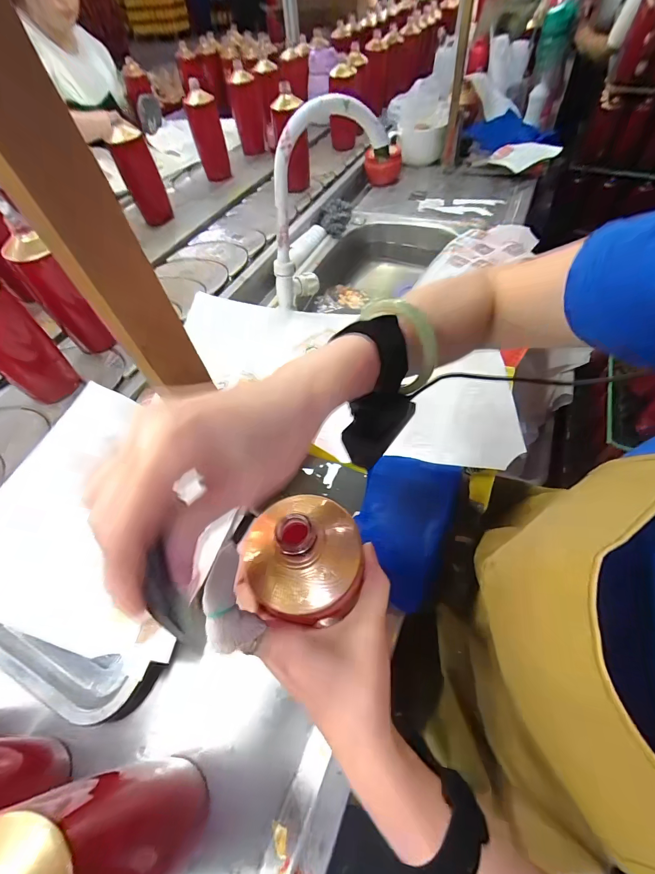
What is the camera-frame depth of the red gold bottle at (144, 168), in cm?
79.9
